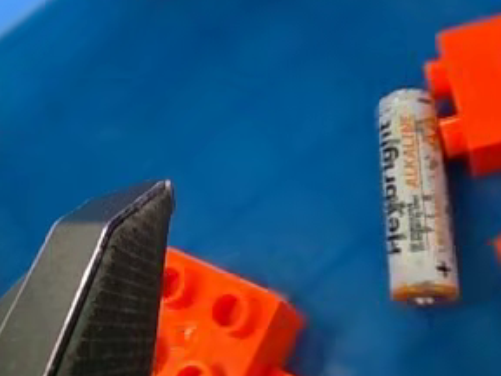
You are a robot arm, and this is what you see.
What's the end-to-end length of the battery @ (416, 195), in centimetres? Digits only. 5.0
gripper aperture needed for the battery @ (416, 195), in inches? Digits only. 0.6
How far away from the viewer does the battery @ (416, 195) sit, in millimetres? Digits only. 150
